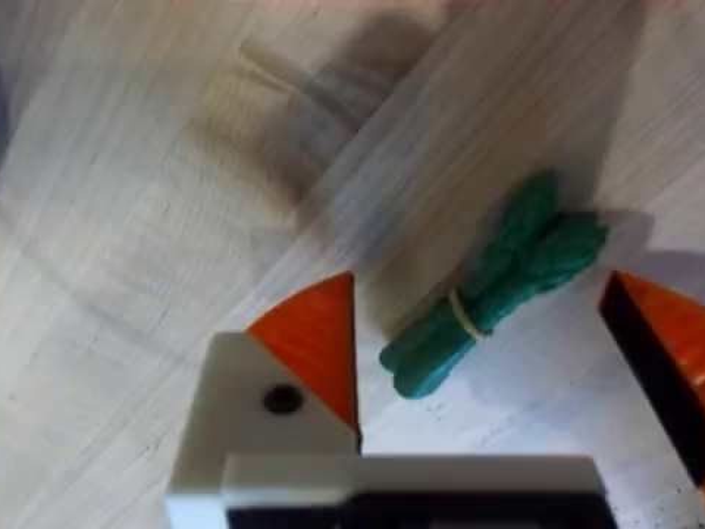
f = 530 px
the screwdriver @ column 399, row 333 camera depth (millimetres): Not in view
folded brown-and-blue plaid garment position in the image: No folded brown-and-blue plaid garment visible
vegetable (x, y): column 494, row 287
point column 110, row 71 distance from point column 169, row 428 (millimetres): 167
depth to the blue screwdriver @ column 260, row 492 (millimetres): Blue screwdriver not visible
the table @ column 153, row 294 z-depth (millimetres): 220
